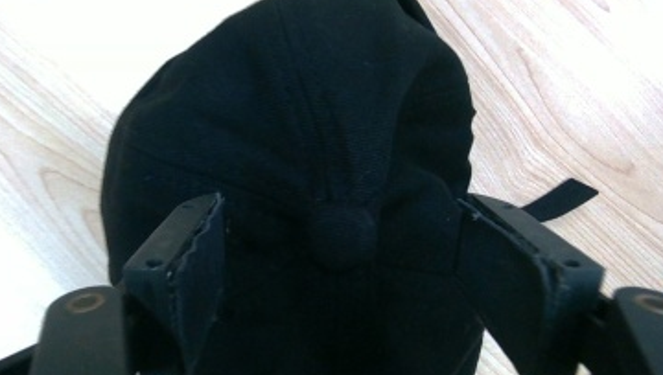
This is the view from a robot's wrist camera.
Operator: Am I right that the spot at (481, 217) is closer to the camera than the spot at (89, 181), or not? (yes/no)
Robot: Yes
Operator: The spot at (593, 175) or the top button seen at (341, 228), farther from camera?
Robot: spot at (593, 175)
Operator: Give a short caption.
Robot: Black cap between gripper fingers
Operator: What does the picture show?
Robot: A black cap lies on a light wood-grain surface, with dark gripper fingers on either side of it.
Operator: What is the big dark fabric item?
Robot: A black cap
